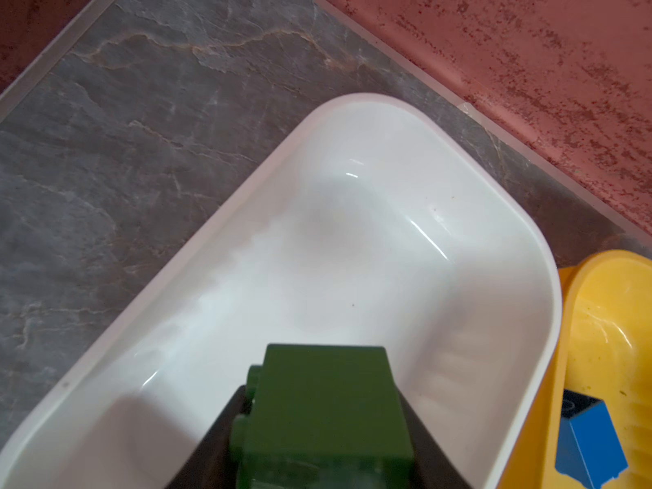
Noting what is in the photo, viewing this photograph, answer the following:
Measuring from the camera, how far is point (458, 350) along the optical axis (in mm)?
180

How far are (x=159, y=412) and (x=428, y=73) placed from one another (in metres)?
0.316

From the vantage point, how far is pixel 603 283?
7.67 inches

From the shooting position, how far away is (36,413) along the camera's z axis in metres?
0.089

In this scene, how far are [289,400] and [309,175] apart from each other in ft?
0.442

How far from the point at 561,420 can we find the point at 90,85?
0.359 m

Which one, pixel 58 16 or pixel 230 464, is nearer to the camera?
pixel 230 464

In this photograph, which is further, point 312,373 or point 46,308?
point 46,308

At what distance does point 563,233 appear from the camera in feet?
0.796

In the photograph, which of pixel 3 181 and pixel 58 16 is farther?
pixel 58 16

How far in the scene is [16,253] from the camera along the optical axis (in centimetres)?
14.7

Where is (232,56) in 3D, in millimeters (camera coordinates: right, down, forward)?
(-68, -127, 196)

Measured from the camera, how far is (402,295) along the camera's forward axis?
194 millimetres

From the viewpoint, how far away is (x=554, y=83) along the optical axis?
8.63 inches

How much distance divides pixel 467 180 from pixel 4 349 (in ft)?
0.859

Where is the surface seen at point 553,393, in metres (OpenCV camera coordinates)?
(0.111, 0.068, 0.138)

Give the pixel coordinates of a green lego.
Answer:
(323,406)

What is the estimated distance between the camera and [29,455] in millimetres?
90
